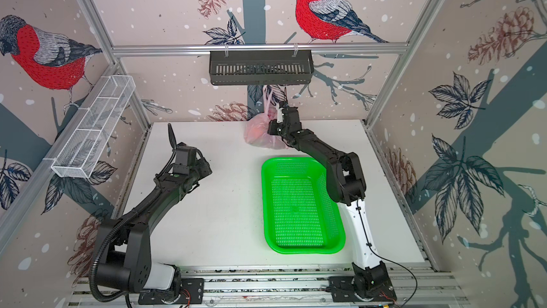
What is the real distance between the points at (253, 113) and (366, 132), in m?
0.602
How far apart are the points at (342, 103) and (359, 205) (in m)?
0.707
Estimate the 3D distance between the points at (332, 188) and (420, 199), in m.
0.504
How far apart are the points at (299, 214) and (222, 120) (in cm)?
64.8
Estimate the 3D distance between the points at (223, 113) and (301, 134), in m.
0.541
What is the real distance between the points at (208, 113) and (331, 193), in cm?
78.4
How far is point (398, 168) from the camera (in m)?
1.044
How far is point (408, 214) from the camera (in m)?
0.972
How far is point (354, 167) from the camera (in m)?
0.663
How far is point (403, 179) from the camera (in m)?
1.017
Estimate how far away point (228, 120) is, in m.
1.292
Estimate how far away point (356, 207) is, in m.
0.655
